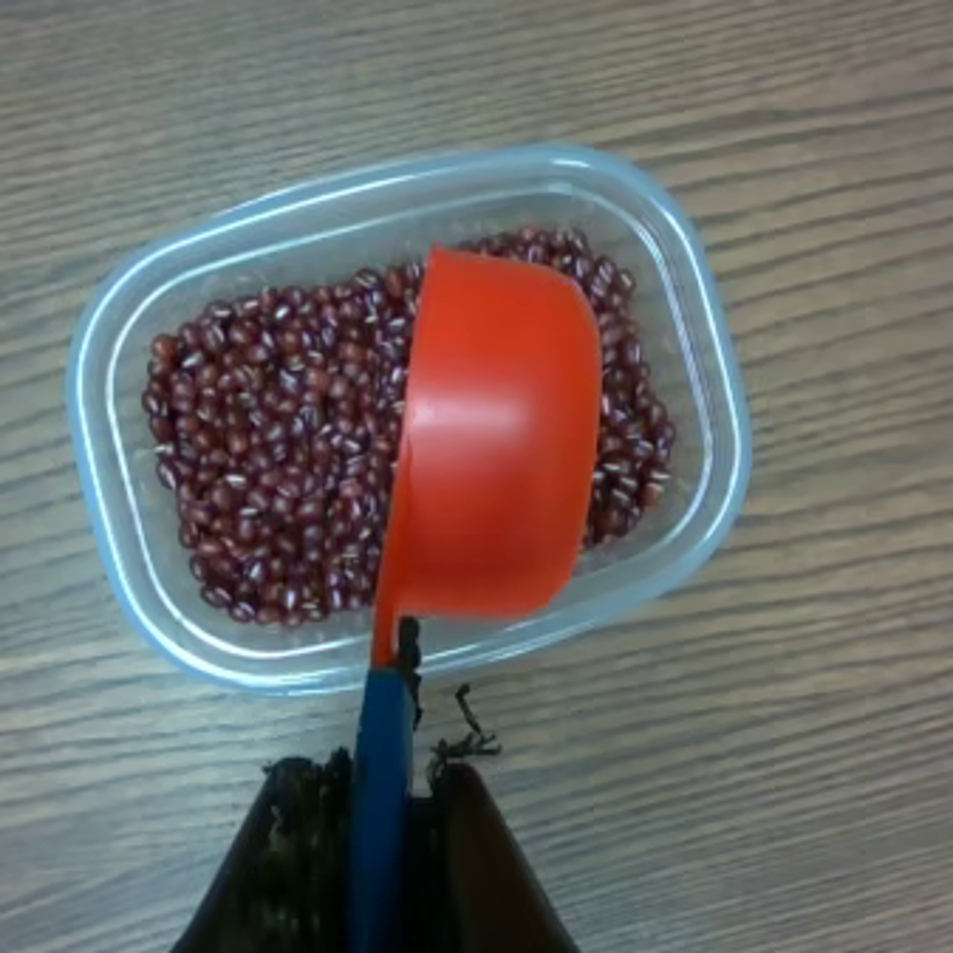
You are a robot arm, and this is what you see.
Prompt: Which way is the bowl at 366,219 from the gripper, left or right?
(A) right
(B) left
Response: B

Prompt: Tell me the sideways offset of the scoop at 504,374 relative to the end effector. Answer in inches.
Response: 0.6 inches right.

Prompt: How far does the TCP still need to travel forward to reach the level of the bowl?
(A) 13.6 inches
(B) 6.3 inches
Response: B

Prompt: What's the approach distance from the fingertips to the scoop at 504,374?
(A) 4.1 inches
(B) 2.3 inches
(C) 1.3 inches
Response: B

